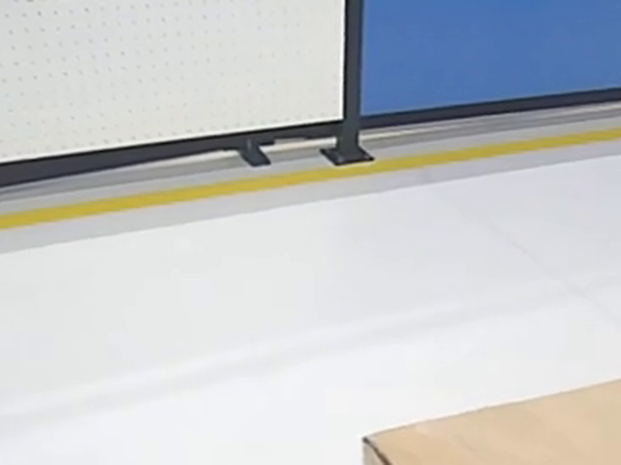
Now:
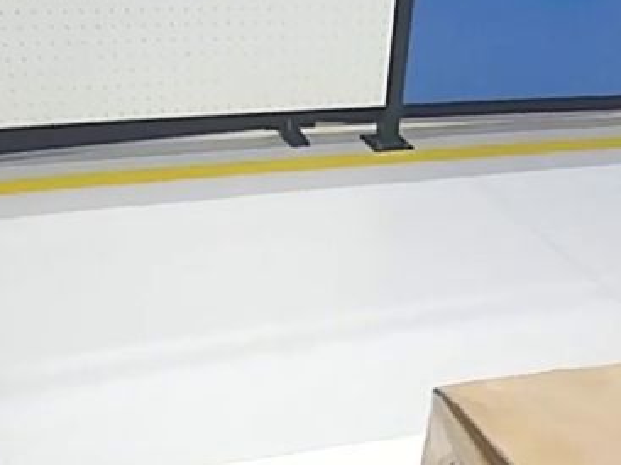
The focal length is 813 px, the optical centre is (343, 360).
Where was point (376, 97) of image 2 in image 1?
[333, 111]
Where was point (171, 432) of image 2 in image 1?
[147, 464]
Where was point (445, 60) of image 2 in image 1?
[398, 69]
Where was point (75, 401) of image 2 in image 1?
[48, 440]
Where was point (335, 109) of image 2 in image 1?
[293, 125]
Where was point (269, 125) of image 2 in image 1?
[228, 147]
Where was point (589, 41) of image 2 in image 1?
[540, 41]
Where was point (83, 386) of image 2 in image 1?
[56, 424]
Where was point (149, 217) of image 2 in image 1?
[113, 247]
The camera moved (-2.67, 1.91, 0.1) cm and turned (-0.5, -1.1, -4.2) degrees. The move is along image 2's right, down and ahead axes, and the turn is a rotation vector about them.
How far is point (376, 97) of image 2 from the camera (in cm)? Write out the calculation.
Same point in image 1: (333, 111)
Lens distortion: small
Corrected for the turn = (333, 111) rotated by (0.5, 1.1, 4.2) degrees = (367, 104)
Disparity in x = 367 - 376 = -9 px, too small to triangulate
Estimated depth ~ 262.4 cm
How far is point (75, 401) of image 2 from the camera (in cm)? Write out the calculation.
Same point in image 1: (48, 440)
Lens distortion: small
Corrected for the turn = (48, 440) rotated by (0.5, 1.1, 4.2) degrees = (61, 411)
Disparity in x = 61 - 75 = -14 px
Pixels from centre = 61 - 343 = -282 px
Depth = (focal length * move right - pixels from centre * move ahead) / disparity = (813 * (-2.67) - (-282) * 0.1) / (-14) = (-2170.71 - (-28.2)) / (-14) = -2142.51 / (-14) = 153.0 cm
